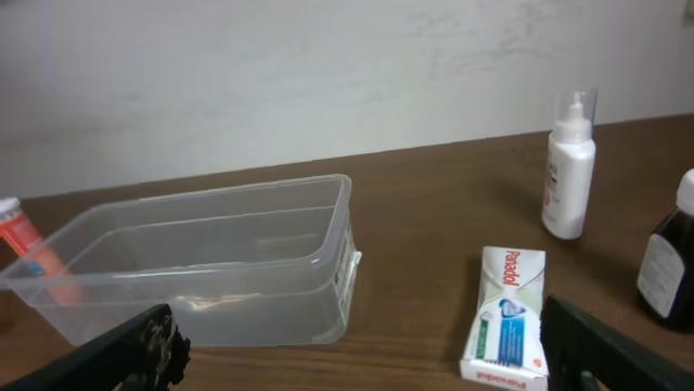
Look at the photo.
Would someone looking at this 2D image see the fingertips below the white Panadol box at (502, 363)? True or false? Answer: false
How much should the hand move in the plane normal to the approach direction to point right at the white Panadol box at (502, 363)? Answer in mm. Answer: right 99, down 116
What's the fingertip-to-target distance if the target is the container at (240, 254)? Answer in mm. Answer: 339
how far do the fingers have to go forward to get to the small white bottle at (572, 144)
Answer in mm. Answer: 223
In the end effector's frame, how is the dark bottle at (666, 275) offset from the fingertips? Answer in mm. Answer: right 217, down 76, forward 122
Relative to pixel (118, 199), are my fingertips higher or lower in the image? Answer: lower
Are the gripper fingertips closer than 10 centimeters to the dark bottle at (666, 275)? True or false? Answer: false
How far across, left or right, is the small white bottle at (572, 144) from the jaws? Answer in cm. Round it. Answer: right 20
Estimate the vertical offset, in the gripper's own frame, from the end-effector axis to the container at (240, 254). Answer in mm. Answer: down 162
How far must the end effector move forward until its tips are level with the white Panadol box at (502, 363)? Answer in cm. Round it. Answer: 8
